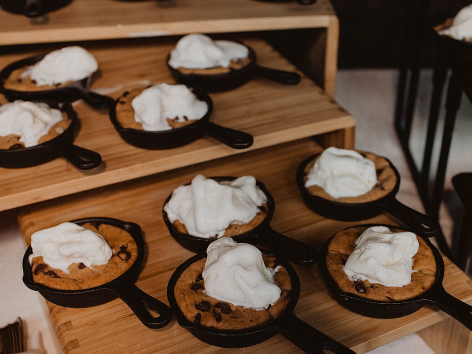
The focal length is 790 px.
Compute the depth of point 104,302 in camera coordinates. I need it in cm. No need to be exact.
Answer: ~61 centimeters
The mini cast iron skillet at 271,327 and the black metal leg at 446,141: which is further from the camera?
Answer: the black metal leg
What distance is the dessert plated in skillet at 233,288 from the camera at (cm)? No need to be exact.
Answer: ~55 centimeters
